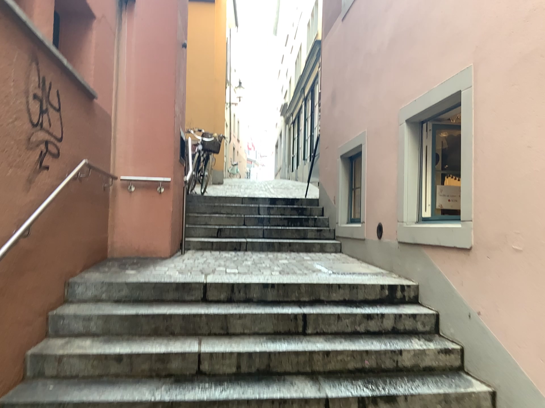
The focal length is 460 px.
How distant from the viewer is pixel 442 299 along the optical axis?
3.31 m

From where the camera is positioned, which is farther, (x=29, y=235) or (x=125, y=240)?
(x=125, y=240)

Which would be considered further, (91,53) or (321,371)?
(91,53)

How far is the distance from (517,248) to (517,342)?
1.67 ft

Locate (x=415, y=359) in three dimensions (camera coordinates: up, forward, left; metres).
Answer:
(-1.02, 2.98, -0.96)

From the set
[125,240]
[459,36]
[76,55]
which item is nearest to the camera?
[459,36]

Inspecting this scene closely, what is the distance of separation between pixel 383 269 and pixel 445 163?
3.68 ft

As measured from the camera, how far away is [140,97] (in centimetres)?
480

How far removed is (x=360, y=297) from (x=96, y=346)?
2008 mm

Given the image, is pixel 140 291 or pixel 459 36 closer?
pixel 459 36

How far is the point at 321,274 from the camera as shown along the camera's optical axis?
4012mm

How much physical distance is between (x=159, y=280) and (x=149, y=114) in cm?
203

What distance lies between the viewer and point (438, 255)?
3404mm

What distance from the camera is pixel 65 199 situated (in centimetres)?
332

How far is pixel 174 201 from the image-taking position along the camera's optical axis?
194 inches

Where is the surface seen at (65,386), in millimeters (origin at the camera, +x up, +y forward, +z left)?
(-1032, 2568, 1140)

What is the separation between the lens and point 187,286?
3543mm

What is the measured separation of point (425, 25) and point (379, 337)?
8.23 feet

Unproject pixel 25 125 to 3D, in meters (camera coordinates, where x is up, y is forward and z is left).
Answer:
(0.45, 2.59, 1.38)

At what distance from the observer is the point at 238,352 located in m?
2.86

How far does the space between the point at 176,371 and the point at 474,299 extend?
1.91 meters

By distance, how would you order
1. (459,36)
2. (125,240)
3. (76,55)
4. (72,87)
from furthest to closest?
1. (125,240)
2. (76,55)
3. (72,87)
4. (459,36)

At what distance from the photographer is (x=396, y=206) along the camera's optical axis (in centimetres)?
425
